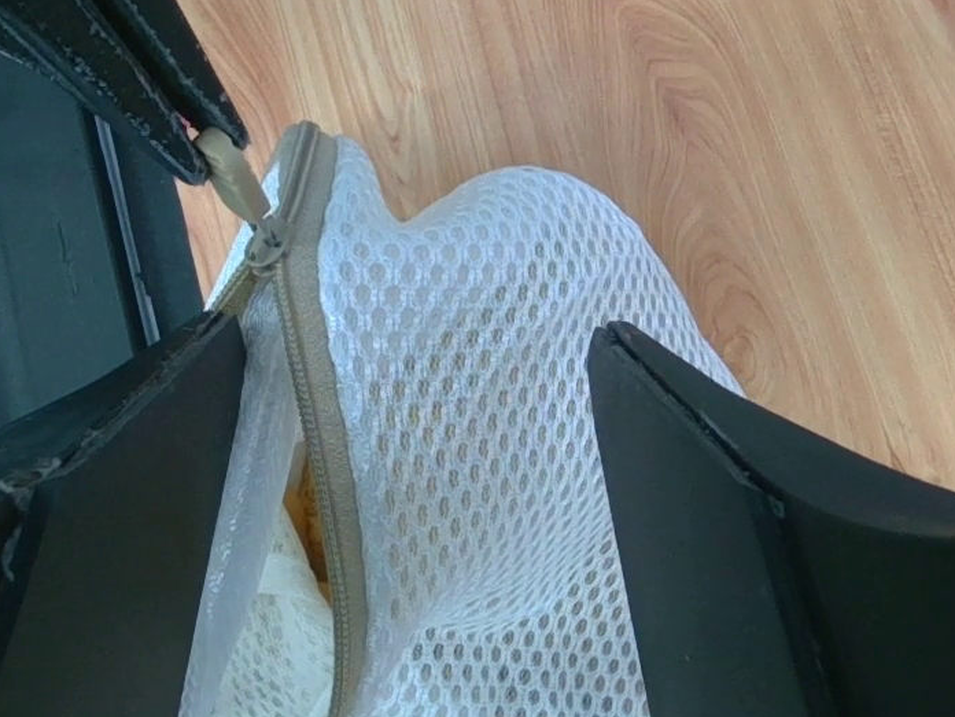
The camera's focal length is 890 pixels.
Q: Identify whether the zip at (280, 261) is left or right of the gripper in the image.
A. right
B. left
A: B. left
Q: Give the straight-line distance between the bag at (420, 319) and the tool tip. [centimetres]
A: 0.5 centimetres
